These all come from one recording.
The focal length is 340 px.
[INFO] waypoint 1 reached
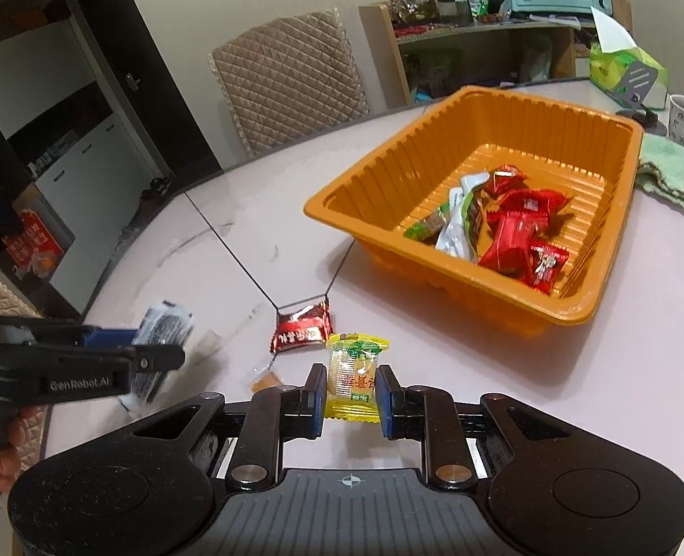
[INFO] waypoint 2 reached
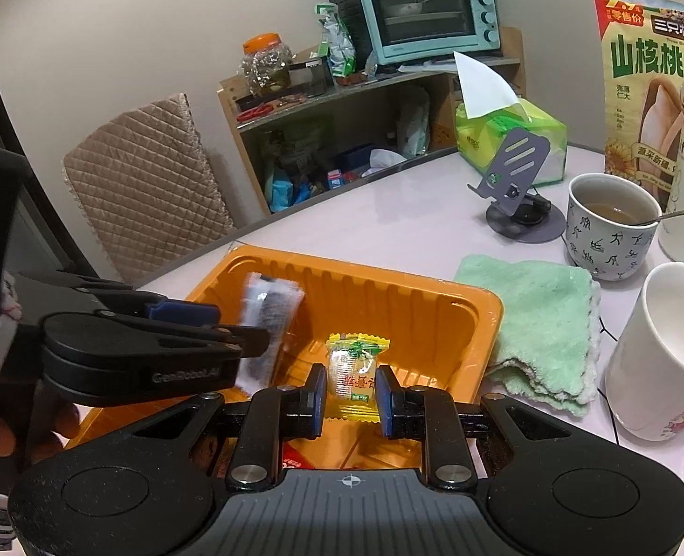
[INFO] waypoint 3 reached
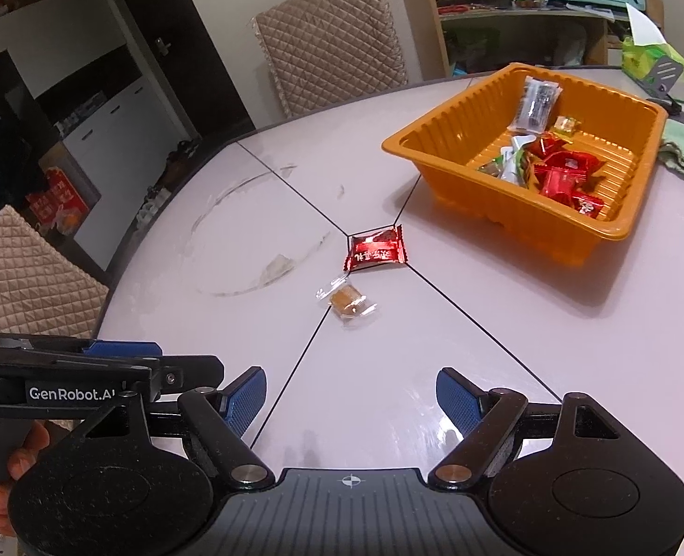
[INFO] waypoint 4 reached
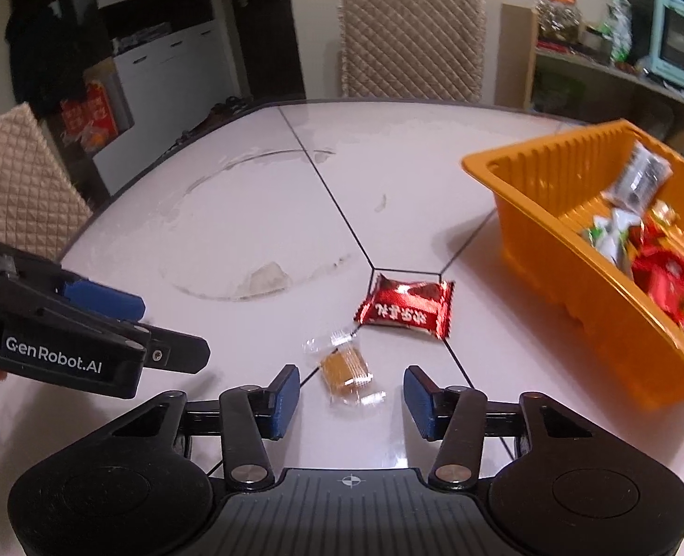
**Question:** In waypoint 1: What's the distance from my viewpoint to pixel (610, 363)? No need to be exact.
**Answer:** 0.17 meters

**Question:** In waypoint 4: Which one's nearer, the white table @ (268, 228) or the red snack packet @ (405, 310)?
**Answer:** the red snack packet

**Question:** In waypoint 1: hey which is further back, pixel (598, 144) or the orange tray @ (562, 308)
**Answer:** pixel (598, 144)

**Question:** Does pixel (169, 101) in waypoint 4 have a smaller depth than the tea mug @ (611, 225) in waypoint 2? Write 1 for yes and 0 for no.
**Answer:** 0

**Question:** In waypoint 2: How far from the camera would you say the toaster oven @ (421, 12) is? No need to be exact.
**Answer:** 0.77 meters

